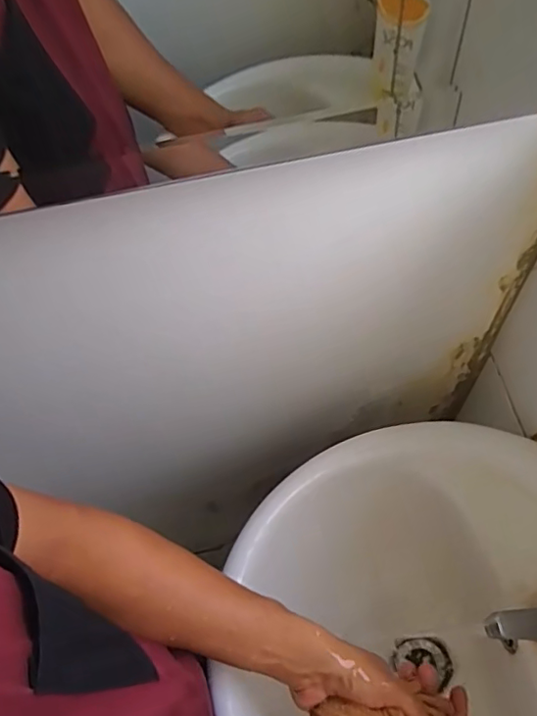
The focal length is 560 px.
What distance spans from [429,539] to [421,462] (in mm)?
83

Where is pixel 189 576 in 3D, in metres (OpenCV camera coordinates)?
(-0.060, 0.168, 0.412)

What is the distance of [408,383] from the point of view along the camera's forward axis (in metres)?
0.724

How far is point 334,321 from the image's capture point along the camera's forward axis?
596 mm

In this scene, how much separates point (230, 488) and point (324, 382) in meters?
0.299

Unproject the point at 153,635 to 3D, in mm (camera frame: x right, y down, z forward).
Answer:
(-86, 207, 394)

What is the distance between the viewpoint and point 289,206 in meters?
0.419

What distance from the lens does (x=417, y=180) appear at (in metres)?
0.423

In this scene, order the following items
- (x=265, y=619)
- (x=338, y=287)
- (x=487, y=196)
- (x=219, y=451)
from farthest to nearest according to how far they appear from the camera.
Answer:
(x=219, y=451) → (x=338, y=287) → (x=487, y=196) → (x=265, y=619)

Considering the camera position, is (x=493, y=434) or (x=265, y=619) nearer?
(x=265, y=619)

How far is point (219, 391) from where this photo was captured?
0.672 metres

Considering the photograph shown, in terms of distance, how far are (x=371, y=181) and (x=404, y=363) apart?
0.314 meters

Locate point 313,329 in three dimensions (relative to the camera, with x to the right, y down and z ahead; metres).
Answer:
(0.048, -0.025, 0.602)

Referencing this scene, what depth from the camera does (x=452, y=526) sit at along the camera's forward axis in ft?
1.859

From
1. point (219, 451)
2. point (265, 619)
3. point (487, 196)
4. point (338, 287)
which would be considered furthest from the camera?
point (219, 451)

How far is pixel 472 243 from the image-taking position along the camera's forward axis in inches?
20.31

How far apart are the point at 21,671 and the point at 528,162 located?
0.453m

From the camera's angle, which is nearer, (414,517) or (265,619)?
(265,619)

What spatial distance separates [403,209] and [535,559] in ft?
1.207

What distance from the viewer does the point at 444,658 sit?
579mm

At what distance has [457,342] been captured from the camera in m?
0.660

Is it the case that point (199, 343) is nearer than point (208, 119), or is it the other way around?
point (199, 343)

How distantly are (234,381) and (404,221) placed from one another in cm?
27.4
